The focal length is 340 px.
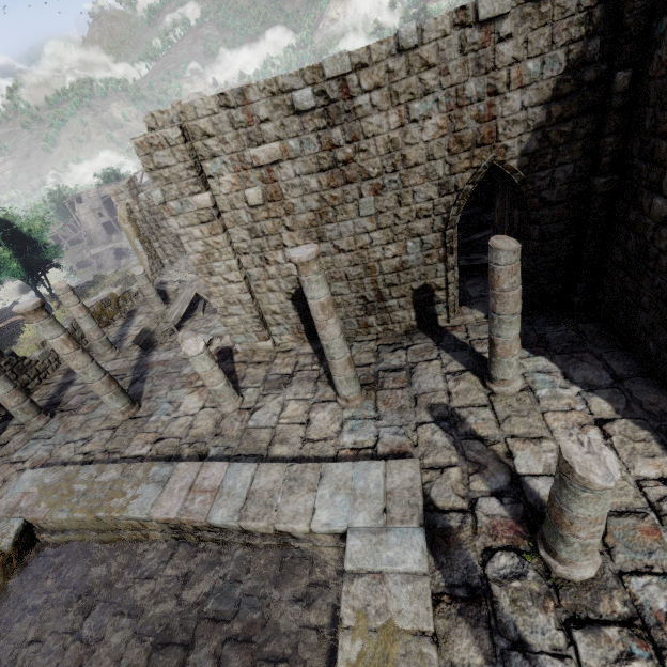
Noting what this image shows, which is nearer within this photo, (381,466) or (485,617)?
(485,617)

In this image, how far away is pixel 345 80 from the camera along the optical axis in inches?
283

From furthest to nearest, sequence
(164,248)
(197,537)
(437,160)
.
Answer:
1. (164,248)
2. (437,160)
3. (197,537)

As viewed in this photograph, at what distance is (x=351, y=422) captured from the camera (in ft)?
25.9

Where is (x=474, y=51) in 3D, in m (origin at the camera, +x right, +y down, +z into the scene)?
(2.72, -5.44, 6.64)

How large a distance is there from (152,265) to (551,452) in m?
21.1

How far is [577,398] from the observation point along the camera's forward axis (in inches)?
270

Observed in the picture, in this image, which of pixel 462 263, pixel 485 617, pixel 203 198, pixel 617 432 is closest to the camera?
pixel 485 617

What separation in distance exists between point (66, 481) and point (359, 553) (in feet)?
23.8

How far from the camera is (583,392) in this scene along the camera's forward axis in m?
6.93

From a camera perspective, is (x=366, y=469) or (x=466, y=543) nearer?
(x=466, y=543)

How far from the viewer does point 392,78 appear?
7055 mm

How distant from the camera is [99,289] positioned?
3016 cm

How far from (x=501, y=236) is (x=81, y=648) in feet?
32.8

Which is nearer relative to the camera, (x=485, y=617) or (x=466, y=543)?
(x=485, y=617)

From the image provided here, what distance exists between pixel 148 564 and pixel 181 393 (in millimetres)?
4837

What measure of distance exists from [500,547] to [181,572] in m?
5.57

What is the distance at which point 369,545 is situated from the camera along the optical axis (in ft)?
17.4

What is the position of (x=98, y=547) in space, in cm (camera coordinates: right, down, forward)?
(-490, 448, 713)

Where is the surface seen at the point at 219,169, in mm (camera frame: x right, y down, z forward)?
(-2796, -4036, 8441)

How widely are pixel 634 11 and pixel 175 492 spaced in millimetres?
12131

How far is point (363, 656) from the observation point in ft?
13.9

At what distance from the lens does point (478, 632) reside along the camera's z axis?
14.4 feet
